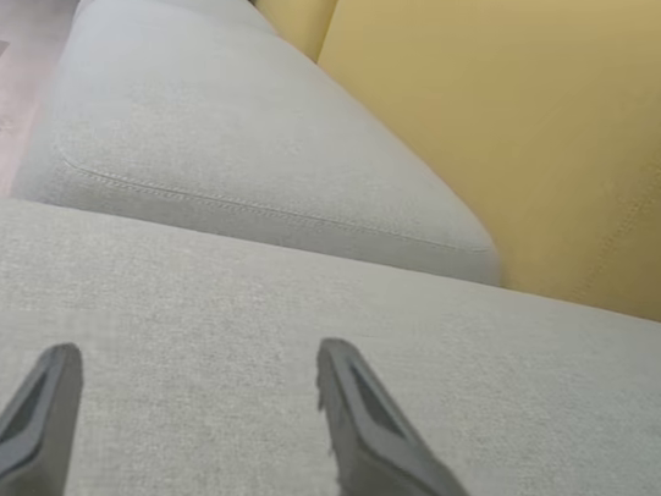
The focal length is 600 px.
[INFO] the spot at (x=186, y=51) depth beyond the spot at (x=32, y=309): 713 millimeters
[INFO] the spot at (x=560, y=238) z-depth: 759 millimeters
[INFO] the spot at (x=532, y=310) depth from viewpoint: 506 millimeters
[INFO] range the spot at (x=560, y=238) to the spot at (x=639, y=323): 184 millimeters
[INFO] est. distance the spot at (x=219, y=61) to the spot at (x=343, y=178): 402 millimeters
